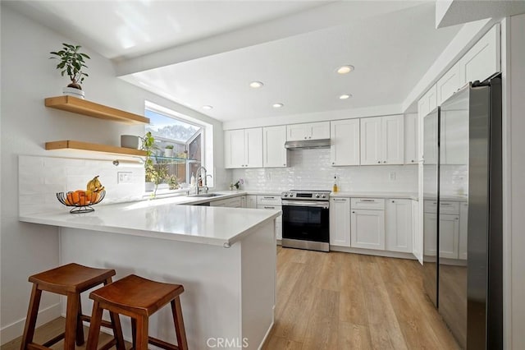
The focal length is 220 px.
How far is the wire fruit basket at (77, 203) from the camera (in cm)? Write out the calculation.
Endpoints: (56, 197), (105, 195)
Actual span ≈ 39.6 cm
Apparent span = √((105 − 56)² + (197 − 195)²) = 49 px
Distance from the camera = focal length × actual span ÷ apparent span = 220 × 39.6 ÷ 49 = 177.8 cm
